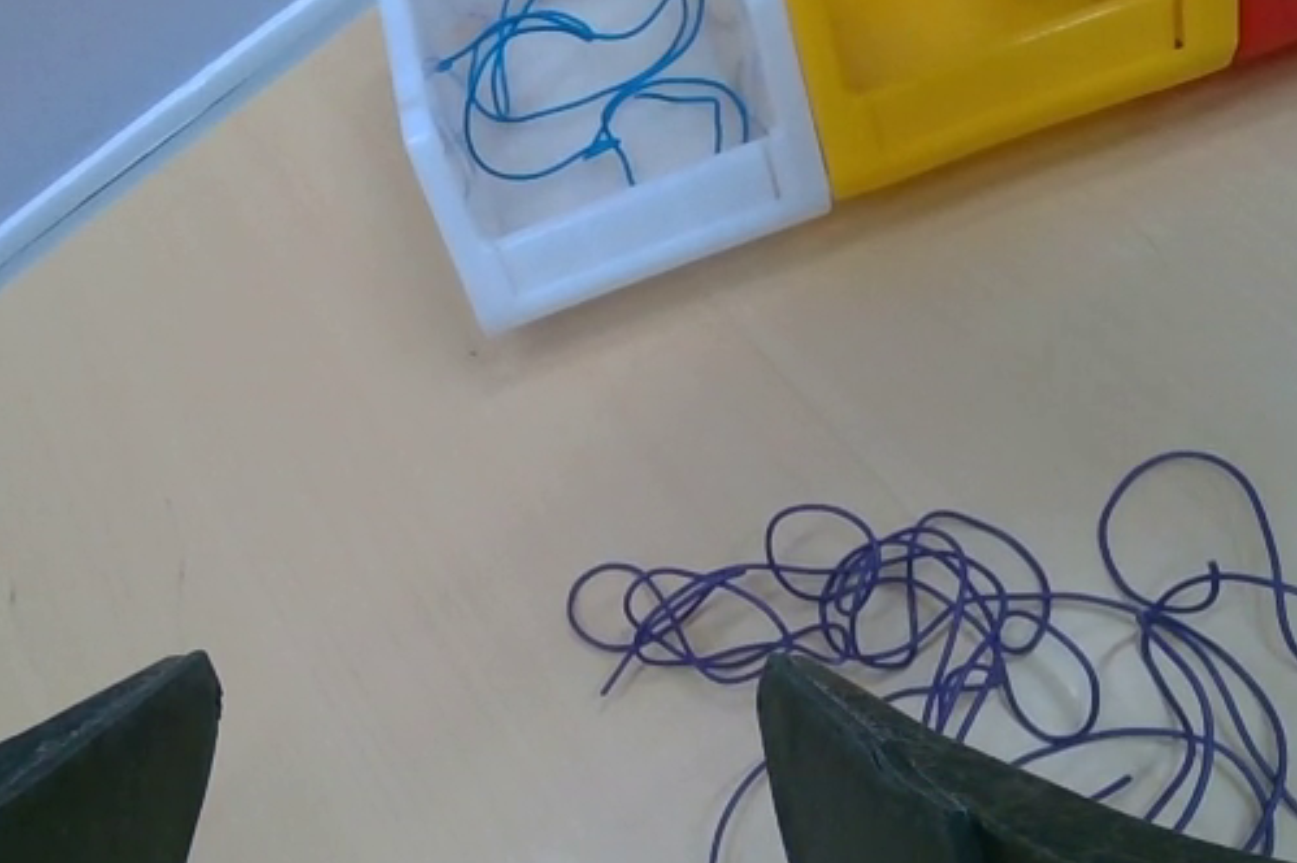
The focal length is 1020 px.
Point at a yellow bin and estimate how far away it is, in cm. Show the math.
Position in the image: (1137, 14)
Opposite edges: (801, 61), (1230, 61)
Apparent size = 1230 − 801 = 429 px
Actual size ≈ 12.5 cm
Distance = focal length × actual size ÷ apparent size = 1020 × 12.5 ÷ 429 = 29.7 cm
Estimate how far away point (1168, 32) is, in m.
0.294
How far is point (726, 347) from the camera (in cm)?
34.7
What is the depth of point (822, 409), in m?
0.329
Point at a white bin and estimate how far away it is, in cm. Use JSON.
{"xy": [536, 248], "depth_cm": 33.3}
